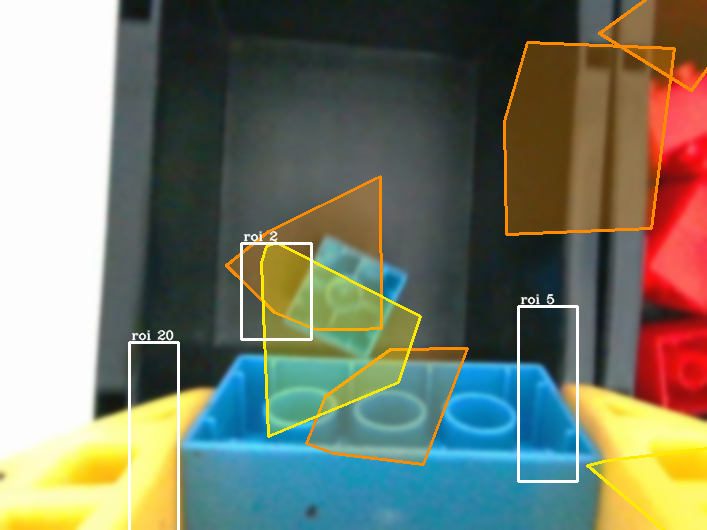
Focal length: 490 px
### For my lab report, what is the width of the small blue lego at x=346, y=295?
approx. 3.2 centimeters

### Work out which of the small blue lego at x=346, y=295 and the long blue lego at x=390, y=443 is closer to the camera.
the long blue lego

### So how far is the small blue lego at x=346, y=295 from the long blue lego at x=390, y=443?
approx. 9.3 centimeters

